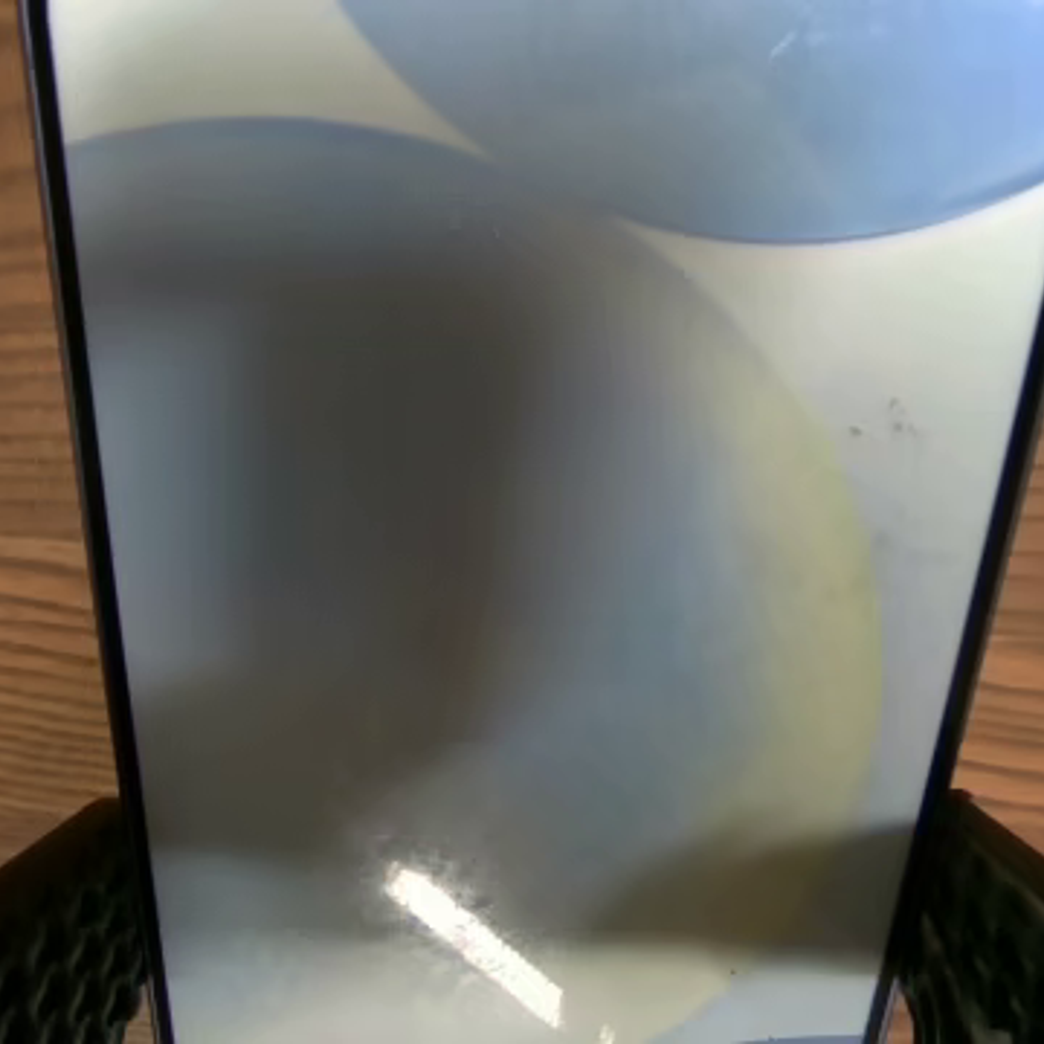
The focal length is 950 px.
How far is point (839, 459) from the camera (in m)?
0.070
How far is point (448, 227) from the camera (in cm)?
6.5
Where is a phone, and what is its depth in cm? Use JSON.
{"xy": [566, 288], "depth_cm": 6.6}
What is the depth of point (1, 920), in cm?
6.8
